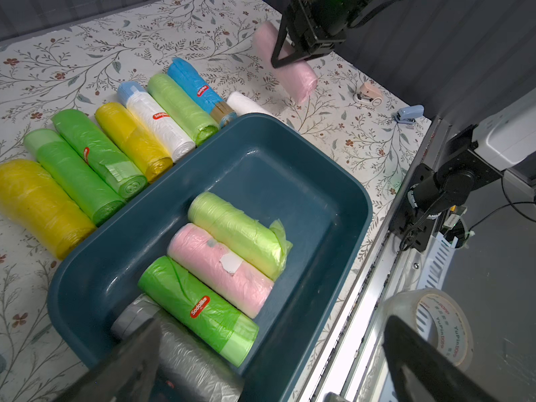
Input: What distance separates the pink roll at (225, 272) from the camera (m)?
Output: 0.262
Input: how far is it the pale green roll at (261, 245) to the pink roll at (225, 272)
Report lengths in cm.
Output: 5.3
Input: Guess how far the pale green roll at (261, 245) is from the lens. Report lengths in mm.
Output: 284
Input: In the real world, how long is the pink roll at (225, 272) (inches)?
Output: 5.1
